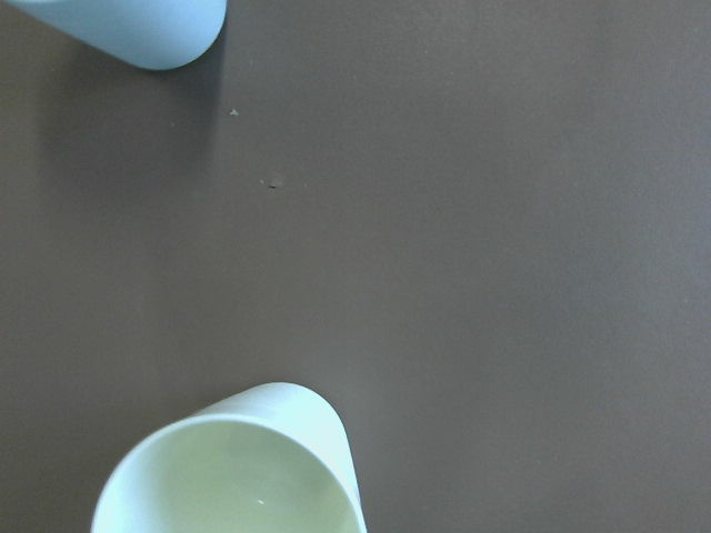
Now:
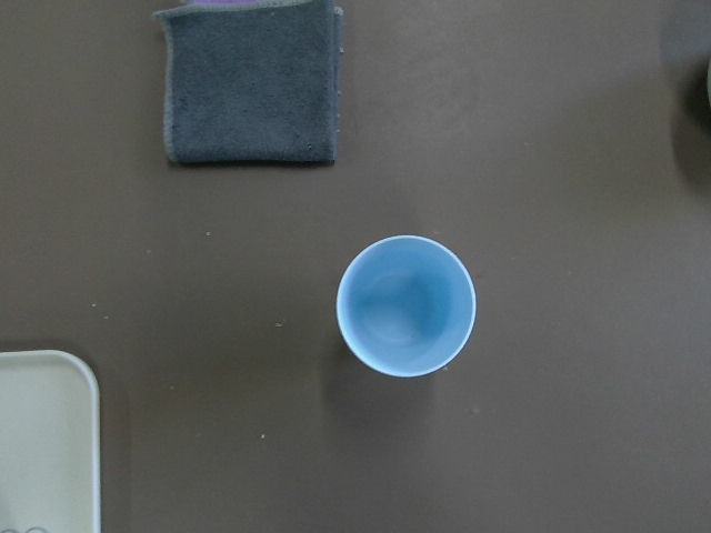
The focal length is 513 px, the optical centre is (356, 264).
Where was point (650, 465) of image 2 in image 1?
[547, 290]
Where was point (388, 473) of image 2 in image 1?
[128, 271]
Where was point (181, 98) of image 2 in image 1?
out of view
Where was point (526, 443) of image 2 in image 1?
[350, 240]
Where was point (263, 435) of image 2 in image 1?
out of view
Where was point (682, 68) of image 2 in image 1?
out of view
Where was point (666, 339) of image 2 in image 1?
[599, 89]
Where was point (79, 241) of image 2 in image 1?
out of view
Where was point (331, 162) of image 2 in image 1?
out of view
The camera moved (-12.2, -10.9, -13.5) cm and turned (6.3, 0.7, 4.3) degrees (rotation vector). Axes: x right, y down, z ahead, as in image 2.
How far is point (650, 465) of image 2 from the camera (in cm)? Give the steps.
In image 1: (547, 290)
Lens distortion: small
Without the rotation = (547, 290) rotated by (-6.3, -0.7, -4.3) degrees = (545, 332)
Parallax in y = 332 - 465 = -133 px
Pixels from centre = 332 - 264 = 68 px
Depth = (focal length × move down - pixels from centre × move ahead) / parallax = (513 × (-10.9) - 68 × (-13.5)) / (-133) = (-5591.7 - (-918)) / (-133) = -4673.7 / (-133) = 35.1 cm
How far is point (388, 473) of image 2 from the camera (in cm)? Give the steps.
In image 1: (128, 271)
Lens distortion: small
Without the rotation = (128, 271) rotated by (-6.3, -0.7, -4.3) degrees = (122, 346)
Parallax in x = 122 - 388 = -266 px
Pixels from centre = 122 - 356 = -234 px
Depth = (focal length × move right - pixels from centre × move ahead) / parallax = (513 × (-12.2) - (-234) × (-13.5)) / (-266) = (-6258.6 - 3159) / (-266) = -9417.6 / (-266) = 35.4 cm
